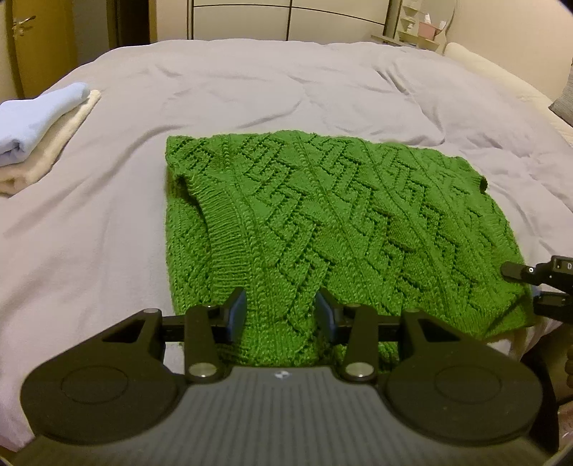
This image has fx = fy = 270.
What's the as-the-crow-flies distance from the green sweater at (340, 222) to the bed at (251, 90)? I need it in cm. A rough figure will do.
41 centimeters

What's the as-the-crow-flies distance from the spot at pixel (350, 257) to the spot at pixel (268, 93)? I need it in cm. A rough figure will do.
43 centimeters

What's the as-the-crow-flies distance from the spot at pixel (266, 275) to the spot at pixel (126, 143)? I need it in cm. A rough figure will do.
29 centimeters

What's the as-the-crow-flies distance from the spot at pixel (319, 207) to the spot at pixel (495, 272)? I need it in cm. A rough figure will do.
19 centimeters

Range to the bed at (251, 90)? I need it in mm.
494 millimeters

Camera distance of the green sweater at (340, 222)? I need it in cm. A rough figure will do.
21 centimeters

